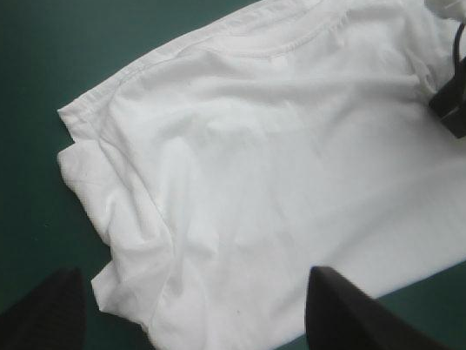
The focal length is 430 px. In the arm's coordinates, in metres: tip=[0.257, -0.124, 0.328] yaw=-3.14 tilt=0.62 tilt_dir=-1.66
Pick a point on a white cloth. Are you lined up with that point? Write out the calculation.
White cloth: at (270, 146)
Spot straight below the gripper: (180, 295)
Gap right in the image ≈ 0.086 m
Gap up in the image ≈ 0.131 m
Image right, in the arm's axes = (cos(yaw), sin(yaw)) = (cos(-3.14), sin(-3.14)) = (-1.000, -0.002)
Image up, in the arm's axes = (-sin(yaw), cos(yaw)) = (0.002, -1.000)
Move = gap right × image right + gap up × image up = 0.086 × (-1.000, -0.002) + 0.131 × (0.002, -1.000) = (-0.086, -0.131) m
Target = tip + move = (0.257, -0.124) + (-0.086, -0.131) = (0.171, -0.255) m
Length of the move = √((-0.086)² + (-0.131)²) = 0.157 m
Lined up (within 0.02 m)? 0.157 ≥ 0.02, so no
